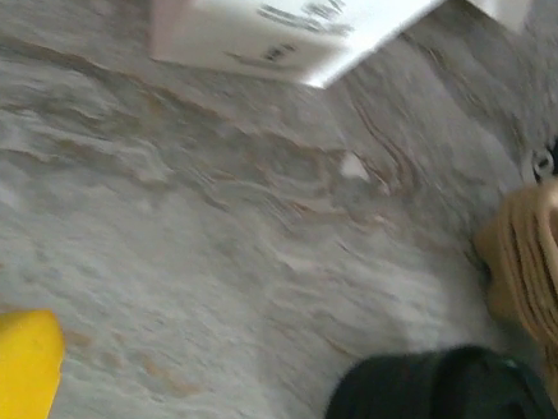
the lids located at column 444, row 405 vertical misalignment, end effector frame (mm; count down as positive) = 121
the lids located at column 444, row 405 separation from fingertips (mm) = 156
